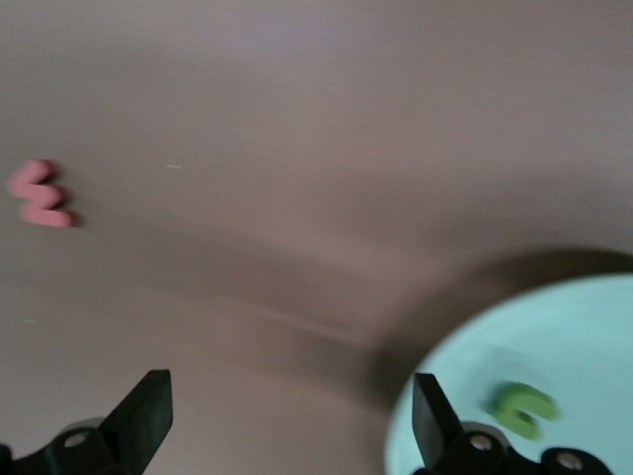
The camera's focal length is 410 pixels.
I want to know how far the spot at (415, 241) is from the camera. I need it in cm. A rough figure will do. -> 19 cm
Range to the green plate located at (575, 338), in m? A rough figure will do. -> 0.18 m
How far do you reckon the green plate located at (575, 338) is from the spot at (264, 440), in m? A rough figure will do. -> 0.18 m
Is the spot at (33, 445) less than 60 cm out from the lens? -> Yes
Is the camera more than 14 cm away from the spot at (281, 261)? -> Yes
